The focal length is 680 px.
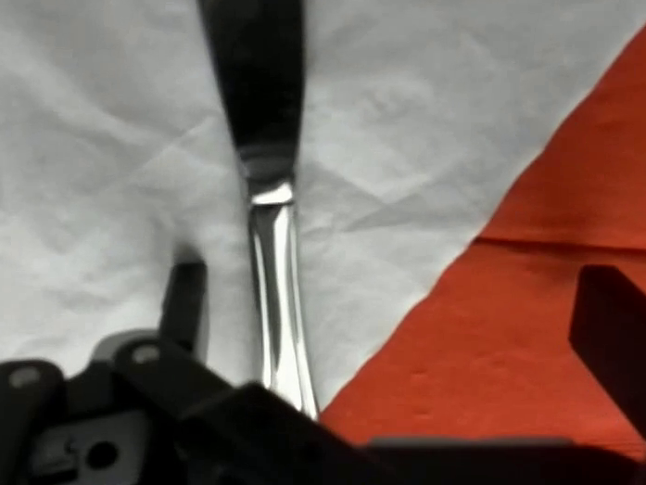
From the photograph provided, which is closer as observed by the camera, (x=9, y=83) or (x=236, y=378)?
(x=9, y=83)

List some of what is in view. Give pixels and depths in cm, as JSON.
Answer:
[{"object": "knife", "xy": [277, 285], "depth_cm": 15.7}]

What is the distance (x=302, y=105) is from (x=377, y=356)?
72 mm

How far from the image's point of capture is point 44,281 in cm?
14.9

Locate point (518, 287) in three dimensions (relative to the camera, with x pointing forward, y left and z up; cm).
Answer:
(17.2, -4.8, -1.1)

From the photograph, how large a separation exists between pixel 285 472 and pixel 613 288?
9.6 cm

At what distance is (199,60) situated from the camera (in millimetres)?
129

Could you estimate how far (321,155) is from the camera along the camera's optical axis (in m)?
0.144

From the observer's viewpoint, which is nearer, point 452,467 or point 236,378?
point 452,467

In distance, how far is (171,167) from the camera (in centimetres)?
14.0

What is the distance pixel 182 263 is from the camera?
0.150m

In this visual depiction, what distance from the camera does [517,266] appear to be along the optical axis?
16.9cm

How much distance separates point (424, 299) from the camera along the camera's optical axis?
169mm

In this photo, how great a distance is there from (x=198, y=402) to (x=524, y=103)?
9.2cm

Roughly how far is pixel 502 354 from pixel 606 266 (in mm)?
38

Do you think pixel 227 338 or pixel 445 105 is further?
pixel 227 338

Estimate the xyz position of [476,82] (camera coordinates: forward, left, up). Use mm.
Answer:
(141, -31, 33)

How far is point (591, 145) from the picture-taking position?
6.04 inches
